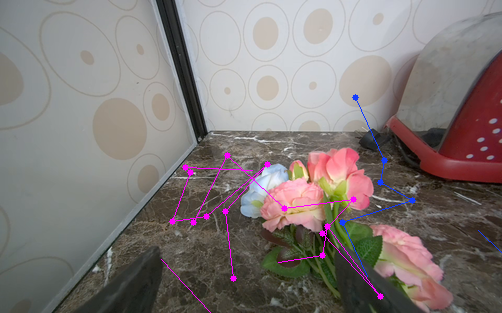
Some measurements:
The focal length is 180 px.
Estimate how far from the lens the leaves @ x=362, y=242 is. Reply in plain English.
I'd estimate 164mm.
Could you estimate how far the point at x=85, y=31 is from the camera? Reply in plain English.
263mm from the camera.
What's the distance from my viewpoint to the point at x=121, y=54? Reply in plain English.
Approximately 320mm.
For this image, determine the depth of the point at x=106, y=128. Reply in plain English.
About 297mm from the camera.
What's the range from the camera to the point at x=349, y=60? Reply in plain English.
Depth: 389mm.
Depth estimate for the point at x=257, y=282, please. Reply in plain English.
189mm from the camera.
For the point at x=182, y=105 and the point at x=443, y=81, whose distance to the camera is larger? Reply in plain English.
I think the point at x=182, y=105.
